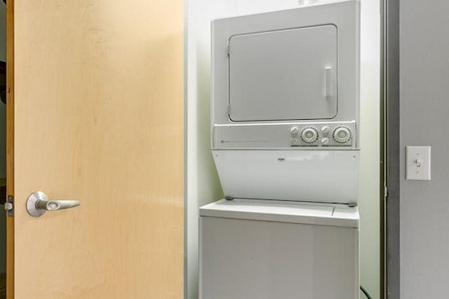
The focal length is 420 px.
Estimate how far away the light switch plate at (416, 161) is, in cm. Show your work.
Edge pixels: (418, 145), (418, 181)
Actual span ≈ 11.8 cm
Apparent span = 181 − 145 = 36 px
Distance from the camera = focal length × actual span ÷ apparent span = 420 × 11.8 ÷ 36 = 137.7 cm
